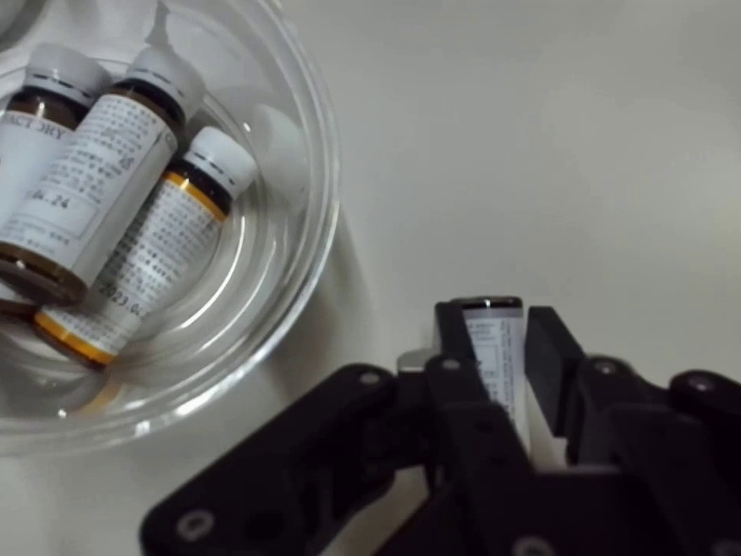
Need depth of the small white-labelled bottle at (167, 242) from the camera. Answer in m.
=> Maybe 0.163 m.
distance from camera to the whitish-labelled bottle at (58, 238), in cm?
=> 13.6 cm or so.
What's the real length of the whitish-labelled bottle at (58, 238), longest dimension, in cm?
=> Roughly 8.1 cm at its longest.
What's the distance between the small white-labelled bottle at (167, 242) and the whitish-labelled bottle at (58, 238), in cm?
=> Best guess: 3.1 cm.
